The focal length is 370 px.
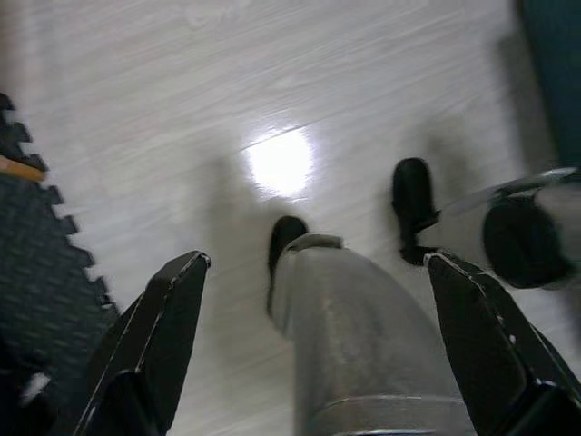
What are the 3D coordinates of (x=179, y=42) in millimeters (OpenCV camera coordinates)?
(-185, -279, 598)

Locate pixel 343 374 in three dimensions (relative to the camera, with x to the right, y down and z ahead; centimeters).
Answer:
(1.8, 5.8, 13.5)

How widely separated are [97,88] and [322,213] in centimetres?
41.7

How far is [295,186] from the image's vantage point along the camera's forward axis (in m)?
0.64

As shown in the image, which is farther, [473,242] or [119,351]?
[473,242]

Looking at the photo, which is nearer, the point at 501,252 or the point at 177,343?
the point at 177,343

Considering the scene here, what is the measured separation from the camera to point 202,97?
0.60 metres

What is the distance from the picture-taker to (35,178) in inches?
22.03

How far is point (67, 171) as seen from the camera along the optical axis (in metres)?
0.60

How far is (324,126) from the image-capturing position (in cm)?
63.0

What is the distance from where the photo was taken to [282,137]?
2.076ft

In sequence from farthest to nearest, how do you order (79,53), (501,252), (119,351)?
(79,53), (501,252), (119,351)

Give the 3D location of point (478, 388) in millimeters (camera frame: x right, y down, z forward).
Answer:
(40, 38, 80)

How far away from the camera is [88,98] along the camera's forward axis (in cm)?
59.1

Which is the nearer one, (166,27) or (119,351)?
(119,351)

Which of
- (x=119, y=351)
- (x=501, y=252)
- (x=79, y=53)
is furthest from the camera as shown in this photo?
(x=79, y=53)

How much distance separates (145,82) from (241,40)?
0.17 metres

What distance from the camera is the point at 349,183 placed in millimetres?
644

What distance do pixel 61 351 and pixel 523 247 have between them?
25.47 inches

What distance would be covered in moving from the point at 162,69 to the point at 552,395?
0.65 metres

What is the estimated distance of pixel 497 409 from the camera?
73mm

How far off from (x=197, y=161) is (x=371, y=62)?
33.7 cm

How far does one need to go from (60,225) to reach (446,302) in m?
0.63
